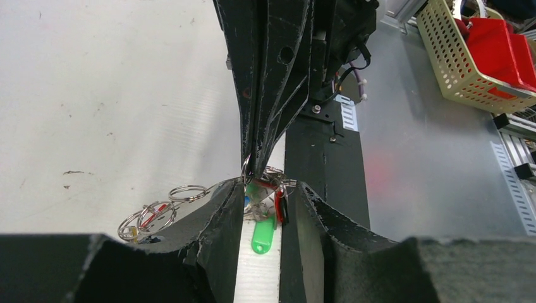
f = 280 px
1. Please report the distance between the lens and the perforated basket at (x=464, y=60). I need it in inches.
~21.0 in
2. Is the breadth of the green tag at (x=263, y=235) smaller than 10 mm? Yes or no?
No
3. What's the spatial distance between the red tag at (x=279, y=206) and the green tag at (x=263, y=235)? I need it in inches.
~1.5 in
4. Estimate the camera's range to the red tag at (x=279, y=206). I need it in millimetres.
~329 mm
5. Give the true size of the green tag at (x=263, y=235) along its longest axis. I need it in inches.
~1.5 in
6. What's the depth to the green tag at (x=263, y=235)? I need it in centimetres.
~31.4 cm
